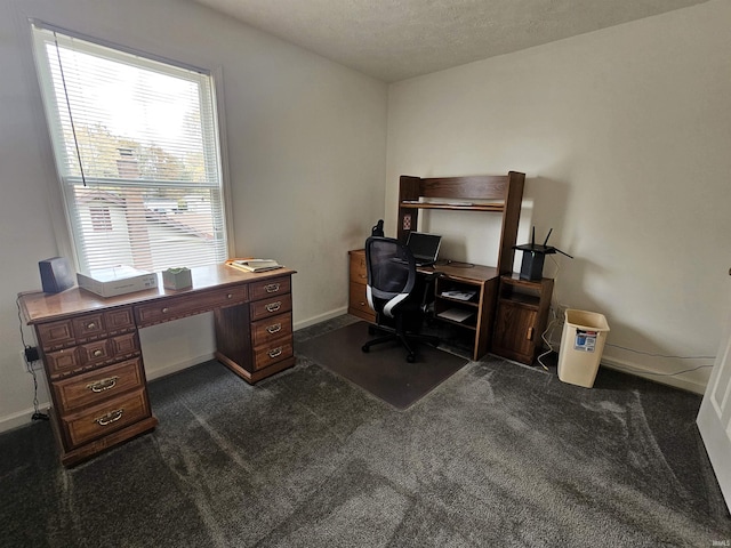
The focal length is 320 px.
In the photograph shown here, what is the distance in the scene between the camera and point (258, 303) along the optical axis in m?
2.26

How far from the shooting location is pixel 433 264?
3139mm

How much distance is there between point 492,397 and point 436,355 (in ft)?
2.13

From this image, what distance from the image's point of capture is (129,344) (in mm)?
1724

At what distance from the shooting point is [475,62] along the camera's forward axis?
298 cm

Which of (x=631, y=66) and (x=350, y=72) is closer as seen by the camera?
(x=631, y=66)

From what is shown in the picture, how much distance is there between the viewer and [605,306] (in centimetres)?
263

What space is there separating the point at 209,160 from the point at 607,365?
3580mm

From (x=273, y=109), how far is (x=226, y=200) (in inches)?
34.9

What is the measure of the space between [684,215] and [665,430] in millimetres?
1437

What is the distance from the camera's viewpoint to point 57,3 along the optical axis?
68.1 inches

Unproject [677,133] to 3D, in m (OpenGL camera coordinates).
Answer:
(2.11, 0.95, -2.19)

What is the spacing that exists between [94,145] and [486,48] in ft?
9.71

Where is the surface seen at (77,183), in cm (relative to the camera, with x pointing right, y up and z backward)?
(-170, 54, -191)

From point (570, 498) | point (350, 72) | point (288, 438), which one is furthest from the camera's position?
point (350, 72)

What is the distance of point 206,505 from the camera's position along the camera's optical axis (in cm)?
143

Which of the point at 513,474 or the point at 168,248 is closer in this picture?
the point at 513,474

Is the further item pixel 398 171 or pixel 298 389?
pixel 398 171

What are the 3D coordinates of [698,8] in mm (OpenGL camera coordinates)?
(2094, 1670, -2035)

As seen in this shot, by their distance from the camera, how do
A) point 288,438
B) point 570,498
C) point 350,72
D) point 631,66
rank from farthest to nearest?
point 350,72 → point 631,66 → point 288,438 → point 570,498

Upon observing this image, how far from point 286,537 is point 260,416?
0.80 metres

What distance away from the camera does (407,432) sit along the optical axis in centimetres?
189

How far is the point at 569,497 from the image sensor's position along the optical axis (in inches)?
59.0
